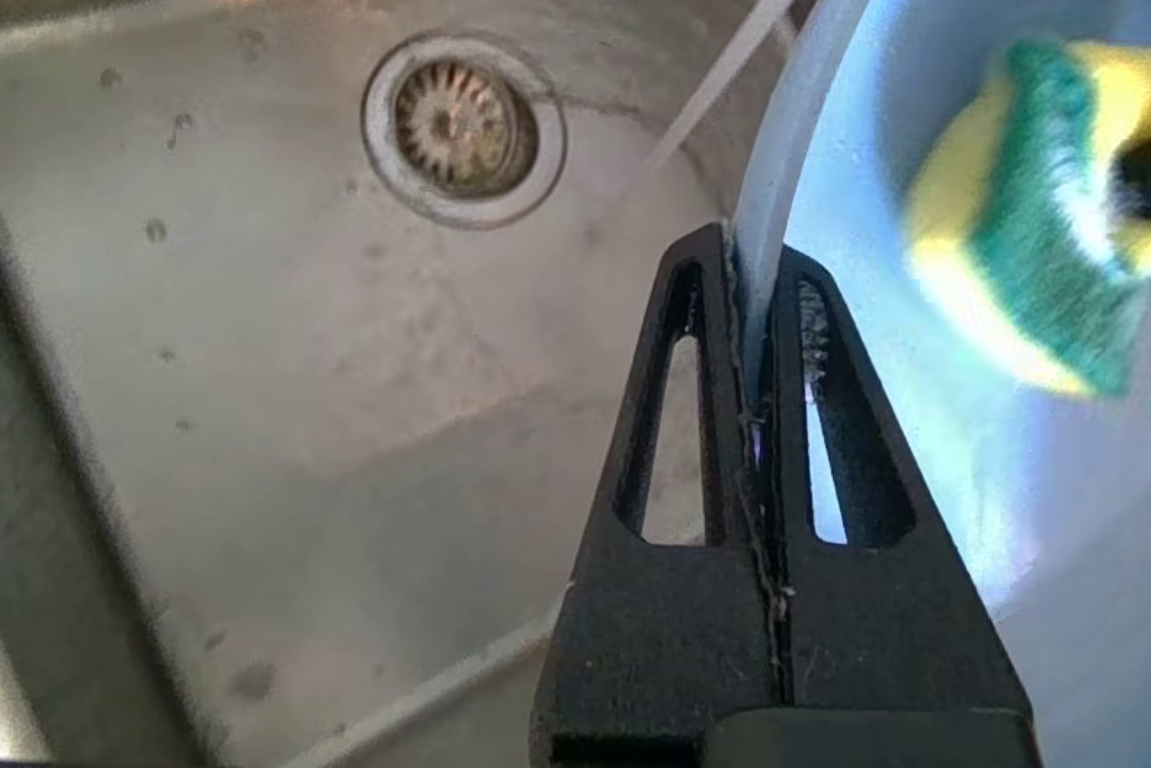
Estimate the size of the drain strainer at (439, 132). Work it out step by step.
Actual size ≈ 11.3 cm
Endpoints: (365, 132), (563, 132)
Size in the image = 563 - 365 = 198 px
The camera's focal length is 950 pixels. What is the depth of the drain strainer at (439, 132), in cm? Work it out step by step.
Distance = focal length * actual size / size in the image = 950 * 11.3 / 198 = 54.2 cm
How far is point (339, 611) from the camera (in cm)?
45.1
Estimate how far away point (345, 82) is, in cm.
51.5
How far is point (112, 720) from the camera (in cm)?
30.6
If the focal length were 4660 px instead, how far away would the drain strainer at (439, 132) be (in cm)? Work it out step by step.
Distance = focal length * actual size / size in the image = 4660 * 11.3 / 198 = 265.9 cm
